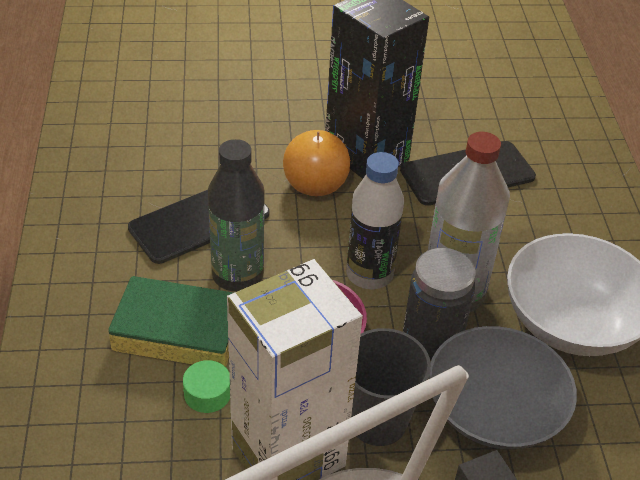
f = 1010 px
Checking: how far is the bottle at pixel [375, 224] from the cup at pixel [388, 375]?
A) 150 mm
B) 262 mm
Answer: A
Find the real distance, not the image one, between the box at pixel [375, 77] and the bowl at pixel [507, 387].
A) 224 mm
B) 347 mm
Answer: B
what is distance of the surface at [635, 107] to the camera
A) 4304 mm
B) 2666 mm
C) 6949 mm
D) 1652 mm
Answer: B
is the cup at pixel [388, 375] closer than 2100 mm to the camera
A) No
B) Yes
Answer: B
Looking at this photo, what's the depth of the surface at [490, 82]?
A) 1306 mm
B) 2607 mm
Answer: A
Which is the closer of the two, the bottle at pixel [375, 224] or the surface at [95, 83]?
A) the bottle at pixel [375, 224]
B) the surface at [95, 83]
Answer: A
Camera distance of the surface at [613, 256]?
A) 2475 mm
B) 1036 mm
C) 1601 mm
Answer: B
